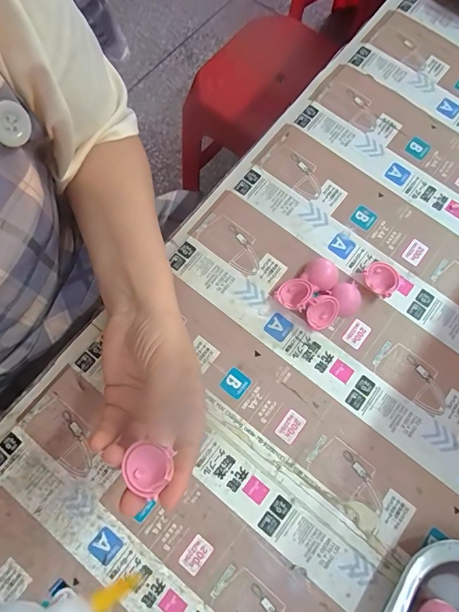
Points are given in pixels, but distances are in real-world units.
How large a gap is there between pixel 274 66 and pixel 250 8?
0.962m

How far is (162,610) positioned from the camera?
274mm

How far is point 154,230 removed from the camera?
0.315 meters

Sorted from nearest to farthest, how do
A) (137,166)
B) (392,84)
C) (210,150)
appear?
(137,166), (392,84), (210,150)

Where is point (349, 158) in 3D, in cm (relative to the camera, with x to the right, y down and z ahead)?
(11.6, -14.3, 37.4)

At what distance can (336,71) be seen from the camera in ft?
1.320

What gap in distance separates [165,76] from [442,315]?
1351 mm

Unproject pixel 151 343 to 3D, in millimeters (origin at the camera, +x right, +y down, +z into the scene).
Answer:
(-51, 24, 251)

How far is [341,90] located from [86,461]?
1.369 feet

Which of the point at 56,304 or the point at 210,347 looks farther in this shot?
the point at 56,304

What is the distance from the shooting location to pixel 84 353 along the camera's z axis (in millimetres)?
322

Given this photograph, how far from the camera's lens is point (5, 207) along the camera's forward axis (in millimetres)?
242

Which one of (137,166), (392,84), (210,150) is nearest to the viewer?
(137,166)

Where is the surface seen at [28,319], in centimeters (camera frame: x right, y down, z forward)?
(-16.4, 1.1, 31.5)

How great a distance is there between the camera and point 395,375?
32.2 cm

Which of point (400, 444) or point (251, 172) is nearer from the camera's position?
point (400, 444)

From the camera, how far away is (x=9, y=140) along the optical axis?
0.731 ft

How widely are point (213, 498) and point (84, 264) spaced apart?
0.249 meters

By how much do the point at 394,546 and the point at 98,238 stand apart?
1.074 feet

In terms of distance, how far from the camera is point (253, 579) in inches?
11.04

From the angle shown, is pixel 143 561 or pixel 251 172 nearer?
pixel 143 561

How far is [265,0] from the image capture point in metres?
1.473

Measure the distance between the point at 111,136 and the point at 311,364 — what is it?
0.259m
